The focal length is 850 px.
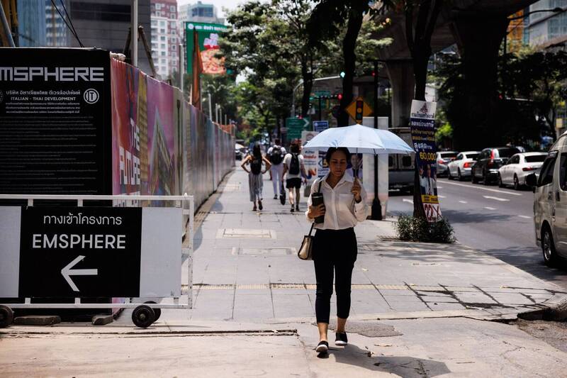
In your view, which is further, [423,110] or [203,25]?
[203,25]

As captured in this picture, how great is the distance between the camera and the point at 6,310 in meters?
7.43

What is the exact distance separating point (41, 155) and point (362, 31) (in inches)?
1335

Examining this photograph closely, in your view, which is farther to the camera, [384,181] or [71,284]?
[384,181]

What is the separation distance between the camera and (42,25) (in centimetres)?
1755

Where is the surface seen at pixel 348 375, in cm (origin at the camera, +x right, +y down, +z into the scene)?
(47, 136, 618)

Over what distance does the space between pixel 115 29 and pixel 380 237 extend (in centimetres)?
2472

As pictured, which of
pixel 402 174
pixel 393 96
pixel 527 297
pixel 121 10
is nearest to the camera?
pixel 527 297

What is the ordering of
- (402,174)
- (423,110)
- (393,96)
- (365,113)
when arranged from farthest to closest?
(393,96)
(402,174)
(365,113)
(423,110)

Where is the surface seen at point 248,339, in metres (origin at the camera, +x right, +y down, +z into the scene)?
(-0.30, 1.27, 7.19)

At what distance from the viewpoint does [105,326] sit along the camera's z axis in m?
7.89

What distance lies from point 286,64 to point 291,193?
56.3ft

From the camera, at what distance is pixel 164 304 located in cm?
758

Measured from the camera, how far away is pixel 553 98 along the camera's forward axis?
5788 cm

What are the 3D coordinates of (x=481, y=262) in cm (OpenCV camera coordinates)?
(303, 113, 1298)

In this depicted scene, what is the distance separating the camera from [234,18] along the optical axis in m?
37.5

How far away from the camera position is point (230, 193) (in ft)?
102

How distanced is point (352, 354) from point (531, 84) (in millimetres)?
45319

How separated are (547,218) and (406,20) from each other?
703cm

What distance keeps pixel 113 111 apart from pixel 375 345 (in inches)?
132

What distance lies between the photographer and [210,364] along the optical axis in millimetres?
6258

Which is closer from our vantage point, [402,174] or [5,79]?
[5,79]

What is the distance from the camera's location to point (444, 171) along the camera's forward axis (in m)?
50.1
